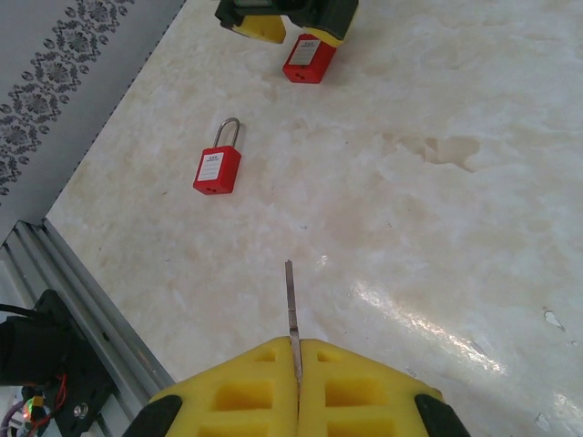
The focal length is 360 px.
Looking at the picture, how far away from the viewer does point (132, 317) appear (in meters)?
0.372

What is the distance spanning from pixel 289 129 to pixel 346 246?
0.467ft

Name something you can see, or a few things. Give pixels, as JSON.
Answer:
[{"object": "thin silvery key", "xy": [290, 300]}]

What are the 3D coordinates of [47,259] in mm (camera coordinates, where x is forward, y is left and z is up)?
(508, 349, -54)

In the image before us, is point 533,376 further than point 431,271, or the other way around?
point 431,271

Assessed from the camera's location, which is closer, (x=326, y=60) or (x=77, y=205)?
(x=326, y=60)

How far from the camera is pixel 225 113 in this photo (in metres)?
0.418

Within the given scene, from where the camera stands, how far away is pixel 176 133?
1.492 ft

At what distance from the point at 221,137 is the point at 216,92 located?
0.078m

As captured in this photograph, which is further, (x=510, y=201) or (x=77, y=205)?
(x=77, y=205)

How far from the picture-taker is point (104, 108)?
633mm

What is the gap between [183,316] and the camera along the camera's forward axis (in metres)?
0.337

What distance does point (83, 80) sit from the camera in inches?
23.38

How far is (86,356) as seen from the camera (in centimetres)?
37.5

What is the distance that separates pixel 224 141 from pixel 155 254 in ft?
0.476

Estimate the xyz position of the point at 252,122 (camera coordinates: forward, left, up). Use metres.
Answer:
(0.388, 0.042, 0.108)

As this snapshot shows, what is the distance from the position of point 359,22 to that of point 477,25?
0.117 m

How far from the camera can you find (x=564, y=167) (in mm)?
223
